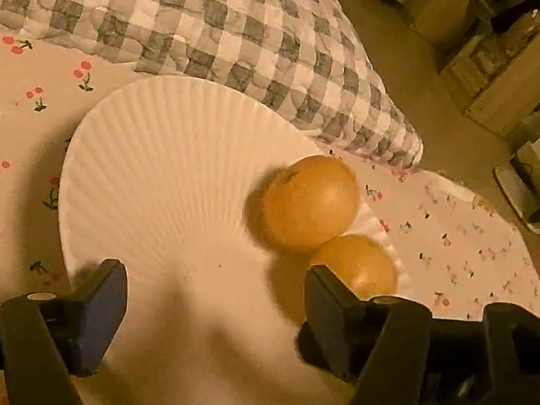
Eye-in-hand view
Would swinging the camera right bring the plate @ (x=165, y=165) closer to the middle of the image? no
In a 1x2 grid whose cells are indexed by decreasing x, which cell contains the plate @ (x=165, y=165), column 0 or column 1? column 1
